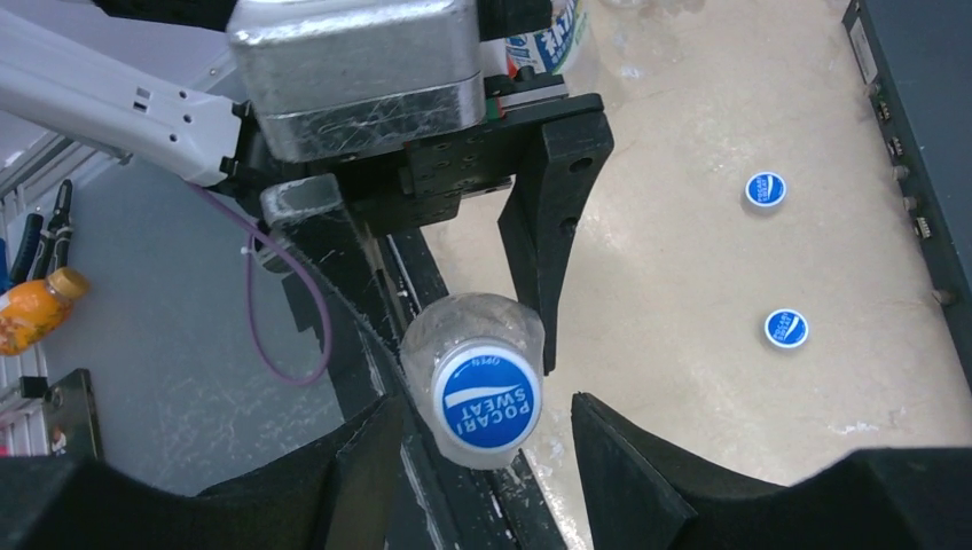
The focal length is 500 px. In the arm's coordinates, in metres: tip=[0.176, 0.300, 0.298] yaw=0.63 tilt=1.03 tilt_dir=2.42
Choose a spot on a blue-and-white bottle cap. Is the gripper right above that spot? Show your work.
Blue-and-white bottle cap: at (487, 398)
Where the gripper would land: (486, 403)
Error right in the image ~ 0.006 m
Error up in the image ~ 0.001 m
Image right, in the arm's axes = (cos(yaw), sin(yaw)) = (cos(0.63), sin(0.63)) = (0.808, 0.589)
Image up, in the arm's axes = (-sin(yaw), cos(yaw)) = (-0.589, 0.808)
Move = error right * image right + error up * image up = 0.006 * (0.808, 0.589) + 0.001 * (-0.589, 0.808) = (0.004, 0.004) m
New position = tip + move = (0.176, 0.300) + (0.004, 0.004) = (0.180, 0.304) m
Length of the move = sqrt(0.004**2 + 0.004**2) = 0.006 m
Lined up (within 0.02 m)? 0.006 < 0.02, so yes
